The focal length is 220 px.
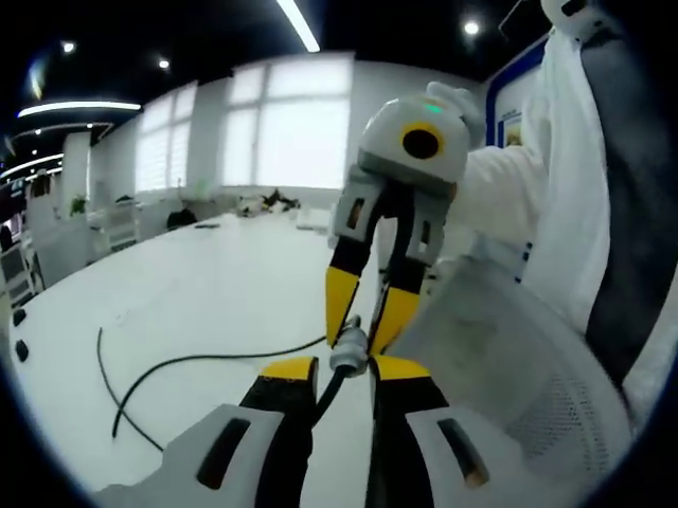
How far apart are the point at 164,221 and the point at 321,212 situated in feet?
4.897

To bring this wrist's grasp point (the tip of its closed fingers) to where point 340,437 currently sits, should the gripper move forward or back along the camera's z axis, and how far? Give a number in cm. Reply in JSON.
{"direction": "forward", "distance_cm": 10.8}

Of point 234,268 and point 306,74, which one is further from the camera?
point 306,74

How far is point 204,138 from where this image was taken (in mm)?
2310

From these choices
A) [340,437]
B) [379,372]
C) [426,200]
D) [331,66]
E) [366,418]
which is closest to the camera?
[379,372]

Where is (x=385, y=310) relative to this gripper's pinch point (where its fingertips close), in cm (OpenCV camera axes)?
(2.3, -2.5, 1.5)

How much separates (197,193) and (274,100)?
1612 millimetres

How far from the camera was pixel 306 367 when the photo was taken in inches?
3.58

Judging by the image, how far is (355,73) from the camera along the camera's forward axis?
192.1 centimetres

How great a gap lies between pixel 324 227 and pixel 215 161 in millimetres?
2151

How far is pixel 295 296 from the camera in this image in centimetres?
57.4

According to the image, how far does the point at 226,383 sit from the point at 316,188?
2.353m

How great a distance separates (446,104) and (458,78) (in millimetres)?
2888

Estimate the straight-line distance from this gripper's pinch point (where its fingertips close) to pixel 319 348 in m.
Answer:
0.310

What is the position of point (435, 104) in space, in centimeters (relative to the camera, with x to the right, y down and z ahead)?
(5.8, -9.3, 10.6)

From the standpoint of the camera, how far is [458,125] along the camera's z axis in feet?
0.348

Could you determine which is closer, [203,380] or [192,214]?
[203,380]

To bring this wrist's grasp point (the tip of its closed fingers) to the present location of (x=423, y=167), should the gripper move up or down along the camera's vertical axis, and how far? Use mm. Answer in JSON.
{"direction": "up", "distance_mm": 117}

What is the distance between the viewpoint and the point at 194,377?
271 mm

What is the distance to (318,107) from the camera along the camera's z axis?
2.111 metres

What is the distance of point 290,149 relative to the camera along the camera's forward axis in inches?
90.75

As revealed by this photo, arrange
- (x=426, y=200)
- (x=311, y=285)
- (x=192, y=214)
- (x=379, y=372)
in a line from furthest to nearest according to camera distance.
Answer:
(x=192, y=214)
(x=311, y=285)
(x=426, y=200)
(x=379, y=372)

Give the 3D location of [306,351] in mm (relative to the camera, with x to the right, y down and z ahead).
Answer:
(-65, 179, 385)

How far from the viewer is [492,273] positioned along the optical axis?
239 mm

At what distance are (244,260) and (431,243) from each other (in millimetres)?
748

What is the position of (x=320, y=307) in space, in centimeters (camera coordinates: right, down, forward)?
(-5.2, 12.8, 53.9)
